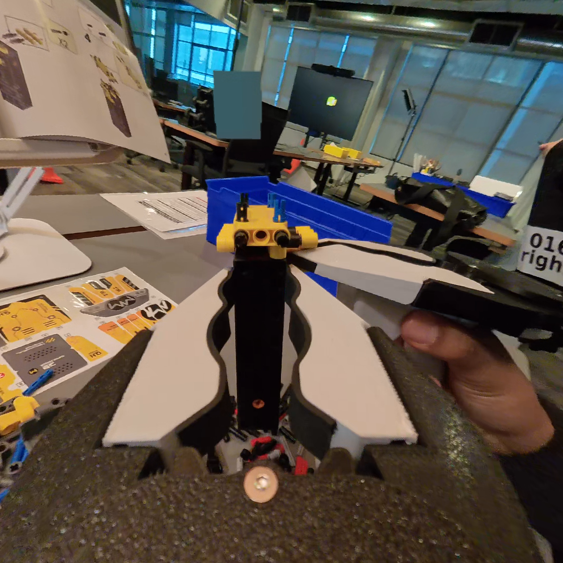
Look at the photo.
Calculate the distance from the grey table near x=155, y=261 to the yellow brick assembly near x=260, y=233.
1) 18.7 centimeters
2) 33.2 centimeters
Answer:
2
What's the as-the-crow-flies distance from the sticker sheet near x=38, y=329 to the blue bin near x=310, y=209?
1) 50.1 centimeters
2) 96.1 centimeters
Answer:
1
If I'm looking through this camera, how far away is the blue bin near x=310, y=209?
1) 62.0 centimeters
2) 193.3 centimeters
3) 341.4 centimeters
4) 109.5 centimeters
Answer:
1
